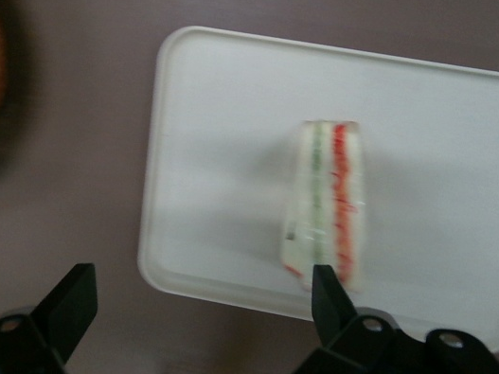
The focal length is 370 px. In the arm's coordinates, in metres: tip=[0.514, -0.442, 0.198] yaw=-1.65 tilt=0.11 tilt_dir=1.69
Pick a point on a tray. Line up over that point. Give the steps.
Tray: at (447, 130)
Spot straight below the gripper: (242, 168)
Error right in the image ≈ 0.183 m
Error up in the image ≈ 0.039 m
Image right, in the arm's axes = (cos(yaw), sin(yaw)) = (cos(-1.65), sin(-1.65)) = (-0.079, -0.997)
Image up, in the arm's axes = (-sin(yaw), cos(yaw)) = (0.997, -0.079)
Move = error right × image right + error up × image up = 0.183 × (-0.079, -0.997) + 0.039 × (0.997, -0.079) = (0.024, -0.186) m
New position = tip + move = (0.514, -0.442) + (0.024, -0.186) = (0.538, -0.628) m
Distance to move = √(0.024² + (-0.186)²) = 0.188 m
Already lined up (within 0.02 m)? 0.188 ≥ 0.02, so no
